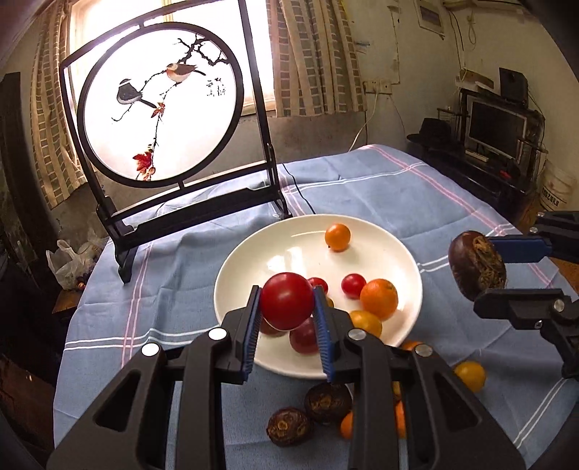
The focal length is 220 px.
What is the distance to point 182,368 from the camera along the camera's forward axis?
62mm

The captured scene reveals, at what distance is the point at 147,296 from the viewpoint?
1.002 ft

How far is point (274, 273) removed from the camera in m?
0.312

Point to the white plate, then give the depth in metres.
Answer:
(405,260), 0.260 metres

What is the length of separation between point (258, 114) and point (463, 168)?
3.443 ft

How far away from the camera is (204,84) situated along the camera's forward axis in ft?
0.937

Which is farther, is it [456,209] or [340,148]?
[340,148]

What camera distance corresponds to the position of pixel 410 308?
20.9cm

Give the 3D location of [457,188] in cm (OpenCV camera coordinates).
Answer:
(41.3, -12.0, 41.0)

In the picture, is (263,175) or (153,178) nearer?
(153,178)

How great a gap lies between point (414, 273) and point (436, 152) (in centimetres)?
112.0

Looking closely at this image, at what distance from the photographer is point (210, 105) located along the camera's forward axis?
31.0 cm

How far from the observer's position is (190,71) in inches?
10.32

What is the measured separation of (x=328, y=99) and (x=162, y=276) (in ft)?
2.988

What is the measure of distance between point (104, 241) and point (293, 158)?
112.9cm

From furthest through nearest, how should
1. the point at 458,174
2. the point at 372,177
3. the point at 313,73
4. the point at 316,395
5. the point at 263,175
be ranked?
the point at 458,174 > the point at 313,73 > the point at 263,175 > the point at 372,177 > the point at 316,395

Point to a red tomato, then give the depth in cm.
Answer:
(287, 301), 10.3 cm

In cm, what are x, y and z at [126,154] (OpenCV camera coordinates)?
(-27.2, -14.2, 28.7)

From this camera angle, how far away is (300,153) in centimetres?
110.3
